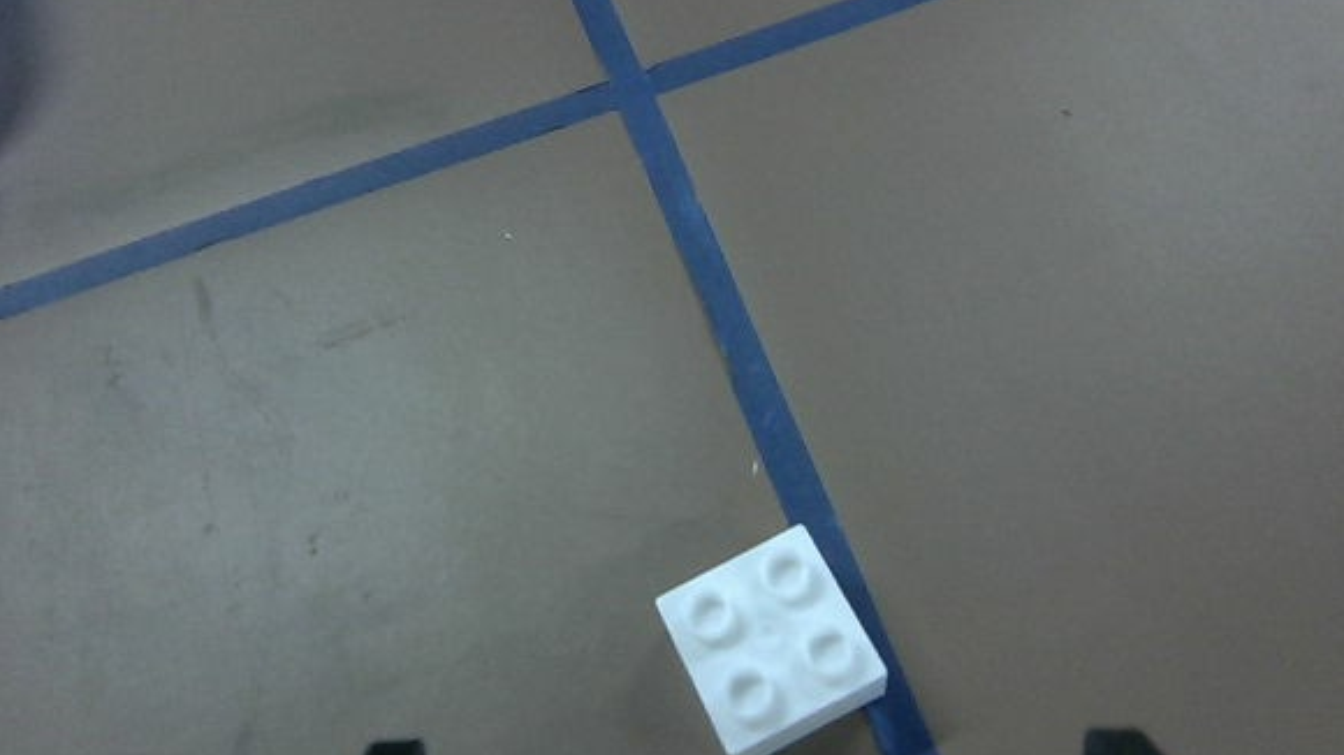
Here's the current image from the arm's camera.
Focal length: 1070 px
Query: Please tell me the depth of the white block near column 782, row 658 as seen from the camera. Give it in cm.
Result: 19.1 centimeters
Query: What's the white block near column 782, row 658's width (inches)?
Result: 1.2 inches
